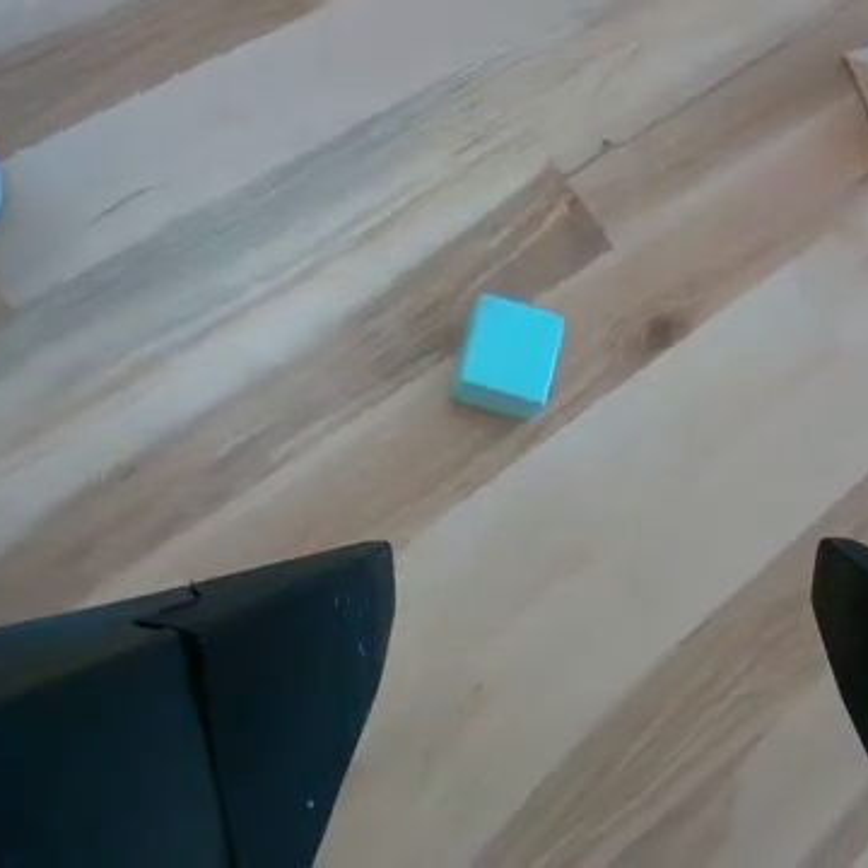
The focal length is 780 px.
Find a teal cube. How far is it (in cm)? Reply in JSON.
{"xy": [509, 355], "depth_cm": 25.1}
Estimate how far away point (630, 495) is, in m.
0.29
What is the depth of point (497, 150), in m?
0.29
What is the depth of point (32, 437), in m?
0.24
